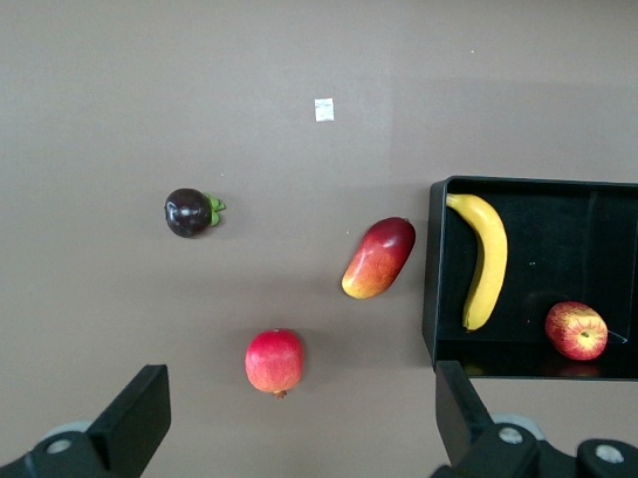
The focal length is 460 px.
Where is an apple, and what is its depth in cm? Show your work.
Position in the image: (576, 328)
Edges: (557, 350), (595, 312)
Apparent size = sqrt((595 - 557)**2 + (350 - 312)**2) = 54 px
True size ~ 7.0 cm
Depth = focal length * true size / apparent size = 460 * 7.0 / 54 = 59.6 cm
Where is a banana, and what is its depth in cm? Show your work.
Position in the image: (472, 207)
Edges: (473, 195), (489, 315)
Apparent size = sqrt((489 - 473)**2 + (315 - 195)**2) = 121 px
True size ~ 16.1 cm
Depth = focal length * true size / apparent size = 460 * 16.1 / 121 = 61.2 cm
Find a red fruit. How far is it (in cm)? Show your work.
Position in the image: (274, 360)
Edges: (273, 329), (273, 395)
Apparent size = 395 - 329 = 66 px
True size ~ 8.0 cm
Depth = focal length * true size / apparent size = 460 * 8.0 / 66 = 55.8 cm
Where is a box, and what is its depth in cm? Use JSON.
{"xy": [615, 248], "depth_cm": 63.8}
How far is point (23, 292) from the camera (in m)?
0.61
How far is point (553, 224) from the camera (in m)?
0.63
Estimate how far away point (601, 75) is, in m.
0.62
